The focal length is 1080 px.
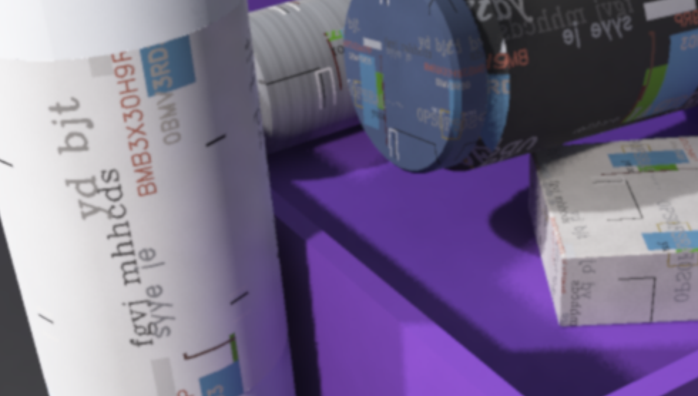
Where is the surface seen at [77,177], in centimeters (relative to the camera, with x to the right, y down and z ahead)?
(-6.7, -0.5, 26.4)

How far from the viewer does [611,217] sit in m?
0.40

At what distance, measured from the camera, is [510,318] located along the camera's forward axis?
0.40 meters

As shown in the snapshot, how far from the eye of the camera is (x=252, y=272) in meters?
0.30

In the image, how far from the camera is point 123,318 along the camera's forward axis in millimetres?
285

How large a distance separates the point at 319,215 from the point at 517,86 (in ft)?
0.40

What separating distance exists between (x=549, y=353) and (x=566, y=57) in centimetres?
10.6

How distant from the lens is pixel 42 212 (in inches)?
10.74

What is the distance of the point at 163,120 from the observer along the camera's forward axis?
26.2 centimetres

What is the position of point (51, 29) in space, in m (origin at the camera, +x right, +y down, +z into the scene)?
(-0.068, -0.038, 0.245)

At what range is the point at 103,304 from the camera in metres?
0.28

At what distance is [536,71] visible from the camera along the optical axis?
386 millimetres

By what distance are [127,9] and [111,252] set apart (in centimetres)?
6.4
